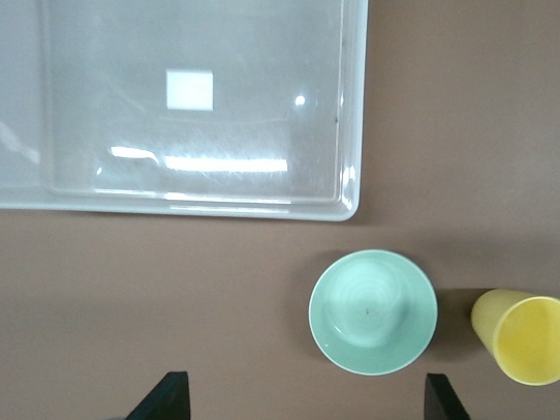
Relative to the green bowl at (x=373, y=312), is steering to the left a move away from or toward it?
Away from.

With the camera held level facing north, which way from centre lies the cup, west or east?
East.

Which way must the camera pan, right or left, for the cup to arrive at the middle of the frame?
Right.

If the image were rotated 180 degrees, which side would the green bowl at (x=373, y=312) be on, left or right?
Left.

